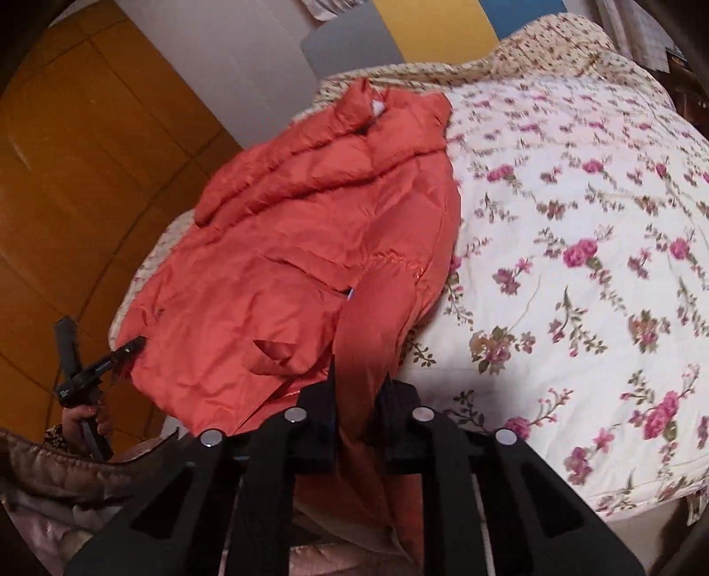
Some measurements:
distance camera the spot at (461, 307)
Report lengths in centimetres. 15.7
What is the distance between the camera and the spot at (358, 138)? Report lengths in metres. 0.280
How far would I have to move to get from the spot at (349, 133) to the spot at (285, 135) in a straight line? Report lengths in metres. 0.126
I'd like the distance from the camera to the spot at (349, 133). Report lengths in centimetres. 29.3
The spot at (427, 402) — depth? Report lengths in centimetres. 13.6
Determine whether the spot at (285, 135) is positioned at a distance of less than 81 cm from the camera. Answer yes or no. Yes.
